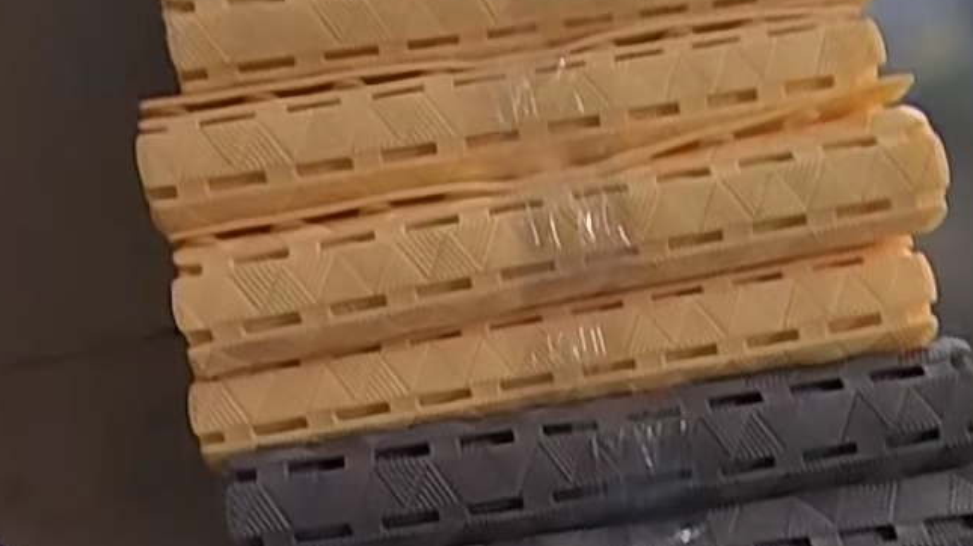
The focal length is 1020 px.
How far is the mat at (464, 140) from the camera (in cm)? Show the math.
Endpoints: (143, 178), (883, 60)
True span ≈ 39.9 cm
Span in the image = √((883 - 143)² + (178 - 60)²) = 749 px
Distance from the camera = focal length · true span / span in the image = 1020 · 39.9 / 749 = 54.3 cm
